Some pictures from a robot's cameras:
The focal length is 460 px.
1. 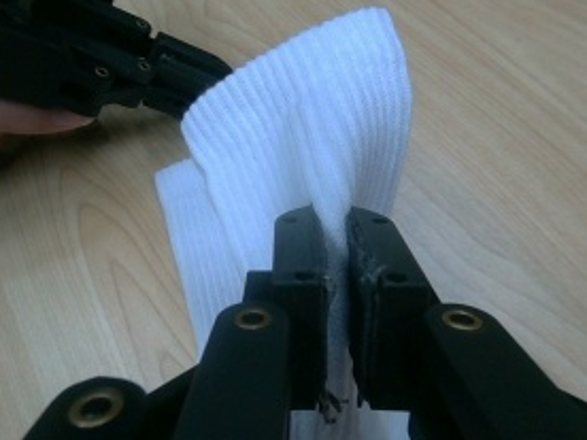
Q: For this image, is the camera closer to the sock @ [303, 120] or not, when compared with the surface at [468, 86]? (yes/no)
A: Yes.
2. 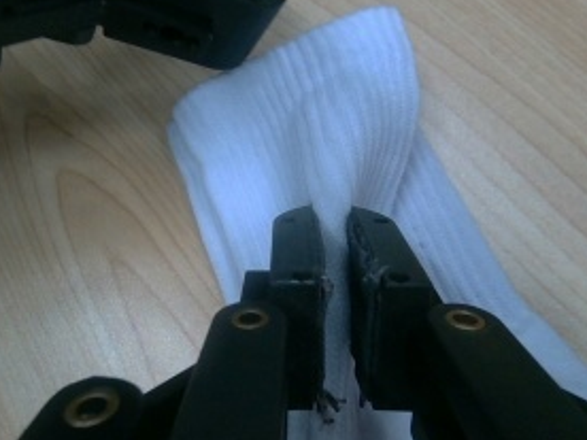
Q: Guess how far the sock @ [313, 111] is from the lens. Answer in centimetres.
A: Roughly 10.5 cm.
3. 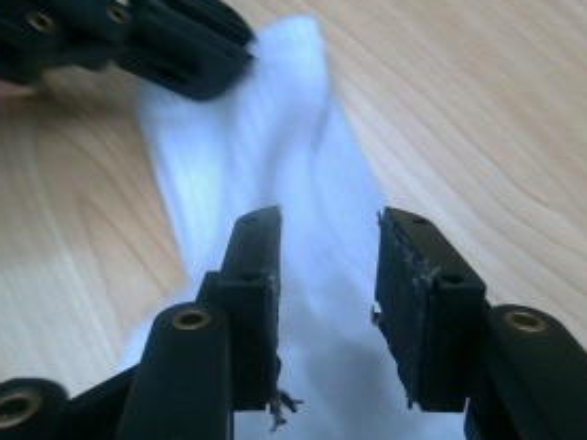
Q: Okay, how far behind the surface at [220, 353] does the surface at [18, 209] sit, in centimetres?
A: Roughly 10.1 cm.
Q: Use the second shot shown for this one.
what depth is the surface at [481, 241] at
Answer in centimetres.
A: Roughly 12.0 cm.
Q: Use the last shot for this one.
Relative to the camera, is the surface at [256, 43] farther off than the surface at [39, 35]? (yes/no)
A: Yes.
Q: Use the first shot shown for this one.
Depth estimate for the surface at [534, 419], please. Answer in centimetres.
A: Roughly 5.1 cm.
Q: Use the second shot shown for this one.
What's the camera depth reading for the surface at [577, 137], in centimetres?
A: Roughly 13.6 cm.
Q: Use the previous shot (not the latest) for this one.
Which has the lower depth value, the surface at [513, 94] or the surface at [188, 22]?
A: The surface at [188, 22].
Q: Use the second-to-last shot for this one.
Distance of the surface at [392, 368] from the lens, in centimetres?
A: Roughly 7.5 cm.
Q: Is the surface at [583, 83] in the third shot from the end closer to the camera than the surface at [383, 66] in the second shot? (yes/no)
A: No.
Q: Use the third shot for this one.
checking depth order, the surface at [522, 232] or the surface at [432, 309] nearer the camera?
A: The surface at [432, 309].
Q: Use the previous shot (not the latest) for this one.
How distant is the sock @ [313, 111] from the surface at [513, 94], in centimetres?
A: Roughly 7.5 cm.
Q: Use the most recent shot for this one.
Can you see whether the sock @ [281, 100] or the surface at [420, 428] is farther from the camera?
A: The sock @ [281, 100].
